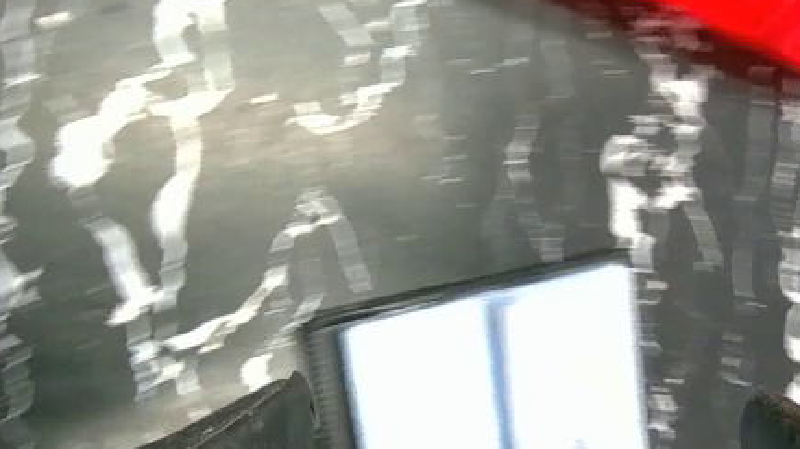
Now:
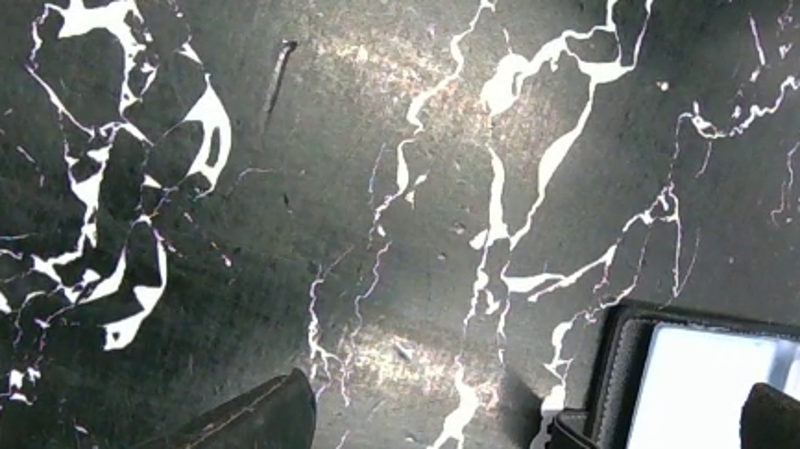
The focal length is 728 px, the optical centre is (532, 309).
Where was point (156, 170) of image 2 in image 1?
out of view
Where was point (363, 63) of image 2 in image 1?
out of view
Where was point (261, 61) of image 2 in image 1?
out of view
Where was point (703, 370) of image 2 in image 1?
[414, 350]
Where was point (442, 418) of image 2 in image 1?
out of view
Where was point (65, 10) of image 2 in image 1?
out of view
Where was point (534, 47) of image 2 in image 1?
[100, 104]
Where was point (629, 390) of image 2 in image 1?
[349, 396]
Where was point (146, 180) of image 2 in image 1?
out of view
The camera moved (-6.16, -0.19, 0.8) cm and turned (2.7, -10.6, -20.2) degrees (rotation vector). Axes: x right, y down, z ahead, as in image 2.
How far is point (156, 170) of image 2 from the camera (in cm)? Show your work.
Match in image 1: out of view, so can't triangulate
Estimated depth ≈ 19.7 cm
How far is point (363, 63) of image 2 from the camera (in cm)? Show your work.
Match in image 1: out of view, so can't triangulate
Estimated depth ≈ 21.1 cm
